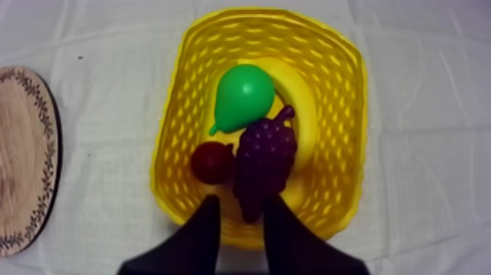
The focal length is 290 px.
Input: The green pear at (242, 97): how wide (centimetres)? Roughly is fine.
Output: 6 centimetres
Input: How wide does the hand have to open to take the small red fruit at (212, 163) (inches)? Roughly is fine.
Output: 2 inches
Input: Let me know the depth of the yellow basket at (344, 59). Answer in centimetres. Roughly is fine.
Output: 28 centimetres
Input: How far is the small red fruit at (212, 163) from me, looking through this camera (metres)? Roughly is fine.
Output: 0.29 metres
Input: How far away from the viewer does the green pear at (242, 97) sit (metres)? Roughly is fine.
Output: 0.29 metres
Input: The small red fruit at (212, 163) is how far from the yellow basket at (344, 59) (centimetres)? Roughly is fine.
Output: 17 centimetres
